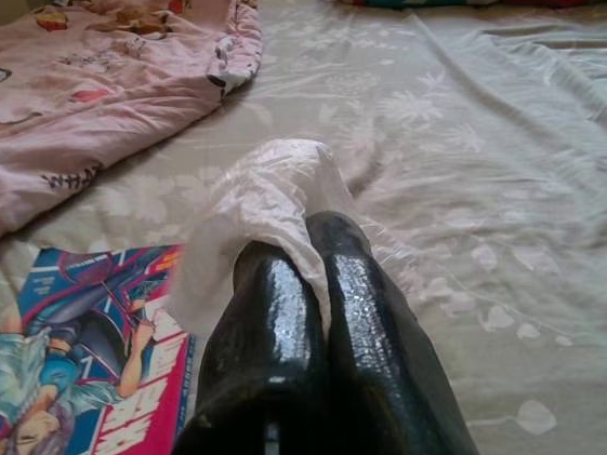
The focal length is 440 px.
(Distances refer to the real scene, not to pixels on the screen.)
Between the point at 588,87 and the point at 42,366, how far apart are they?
0.724 metres

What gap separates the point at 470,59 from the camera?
0.718 metres

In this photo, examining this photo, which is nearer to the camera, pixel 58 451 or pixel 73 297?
pixel 58 451

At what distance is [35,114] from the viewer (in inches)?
24.07

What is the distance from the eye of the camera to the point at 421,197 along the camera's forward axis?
17.87 inches

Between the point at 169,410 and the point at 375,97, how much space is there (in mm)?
515

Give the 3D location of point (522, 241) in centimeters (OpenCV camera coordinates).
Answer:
(19.7, 1.3, 39.4)

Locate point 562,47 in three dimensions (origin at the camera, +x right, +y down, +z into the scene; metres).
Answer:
(0.431, -0.301, 0.733)

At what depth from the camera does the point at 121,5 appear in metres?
1.029

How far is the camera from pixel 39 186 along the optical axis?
1.462ft

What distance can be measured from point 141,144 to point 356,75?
0.363 meters

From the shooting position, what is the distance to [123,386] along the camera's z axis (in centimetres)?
29.2

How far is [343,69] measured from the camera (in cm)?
72.7

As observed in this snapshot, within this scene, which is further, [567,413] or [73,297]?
[73,297]

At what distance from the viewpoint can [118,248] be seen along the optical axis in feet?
1.376

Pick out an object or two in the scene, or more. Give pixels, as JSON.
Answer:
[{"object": "crumpled clear plastic wrapper", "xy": [266, 200]}]

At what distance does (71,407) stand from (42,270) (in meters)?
0.146

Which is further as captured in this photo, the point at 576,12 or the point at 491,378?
the point at 576,12
